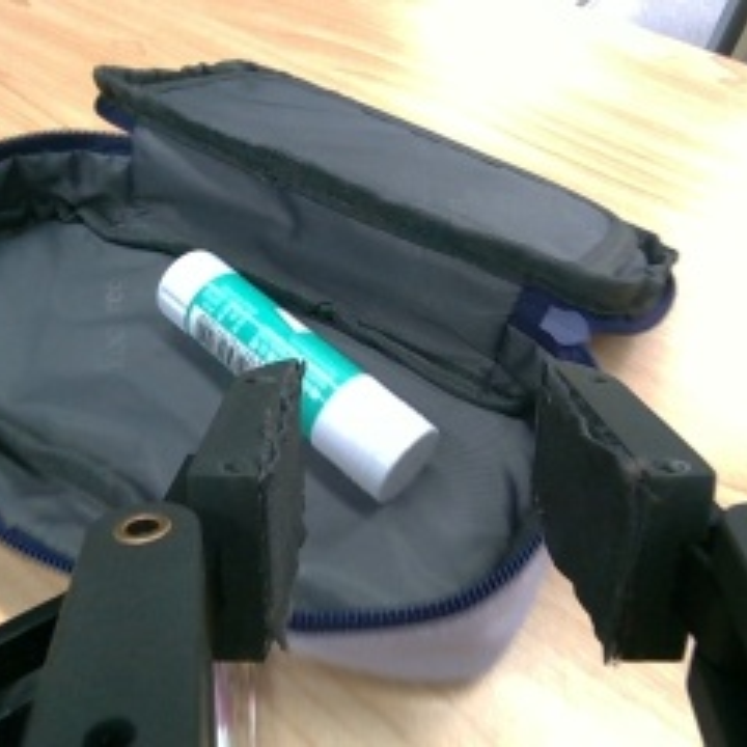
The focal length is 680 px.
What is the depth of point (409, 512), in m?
0.187
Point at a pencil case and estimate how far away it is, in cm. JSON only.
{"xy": [443, 263], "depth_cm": 20.1}
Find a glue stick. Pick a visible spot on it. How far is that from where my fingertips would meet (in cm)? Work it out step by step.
Where the fingertips would meet: at (419, 412), depth ≈ 11.2 cm
Glue stick: at (365, 427), depth ≈ 17.8 cm
Ahead = object depth − fingertip depth = 17.8 − 11.2 = 6.6 cm
Right of the fingertips ≈ -0.9 cm
Down from the fingertips ≈ 0.8 cm
Total distance = √(ahead² + right² + down²) = √(6.6² + (-0.9)² + 0.8²) = 6.7 cm
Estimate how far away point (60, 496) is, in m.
0.181
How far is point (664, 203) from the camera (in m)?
0.283
